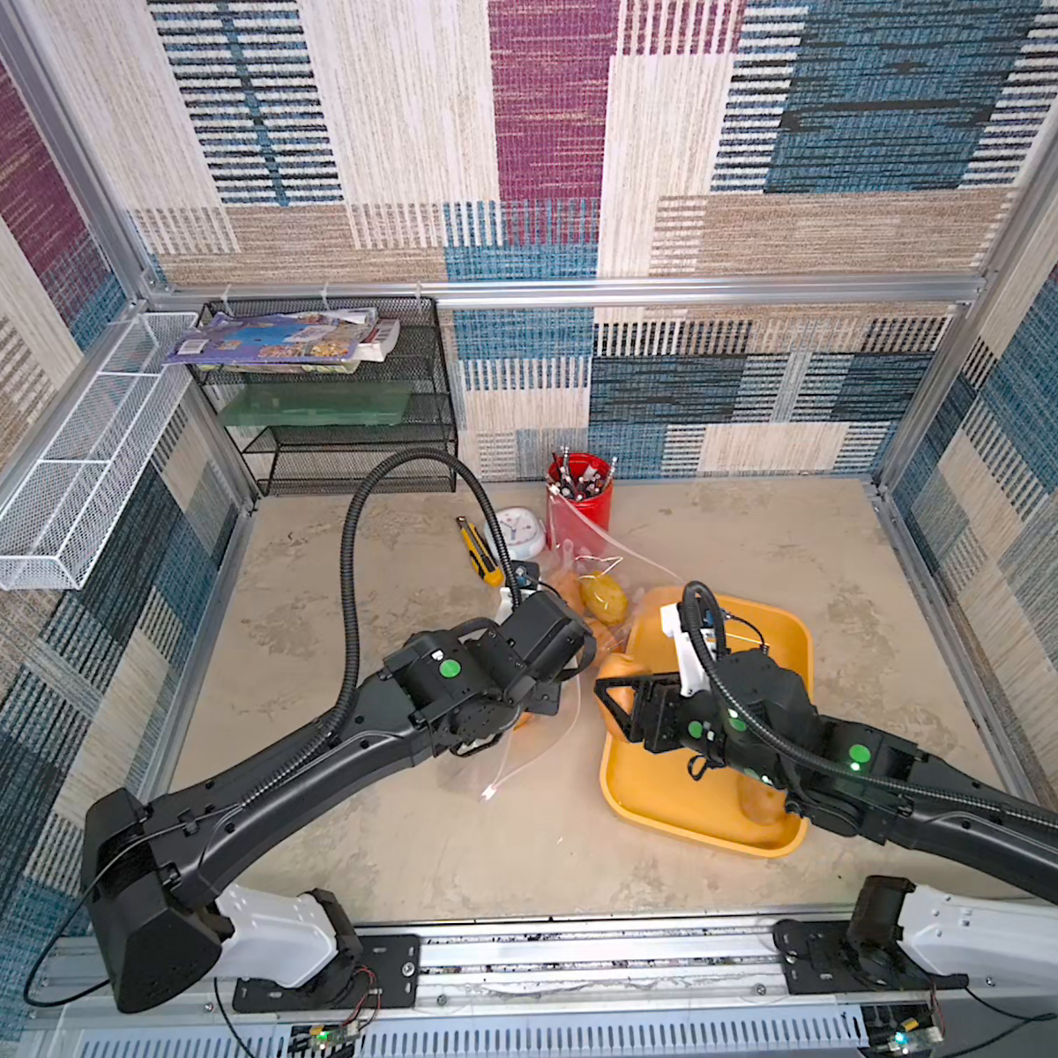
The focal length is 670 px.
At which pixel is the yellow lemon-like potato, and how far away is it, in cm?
(605, 599), 95.9 cm
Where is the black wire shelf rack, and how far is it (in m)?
(331, 395), 1.058 m
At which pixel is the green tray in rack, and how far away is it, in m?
(322, 404), 0.983 m
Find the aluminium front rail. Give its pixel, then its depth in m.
(666, 988), 0.742 m
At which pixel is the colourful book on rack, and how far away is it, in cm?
(315, 339), 83.2 cm
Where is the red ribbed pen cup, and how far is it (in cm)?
(579, 485), 101.3 cm
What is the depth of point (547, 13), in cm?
71.0
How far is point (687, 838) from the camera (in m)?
0.775
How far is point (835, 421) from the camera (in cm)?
118.5
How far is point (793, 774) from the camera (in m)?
0.542
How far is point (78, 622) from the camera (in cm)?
82.1
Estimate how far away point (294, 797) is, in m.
0.436
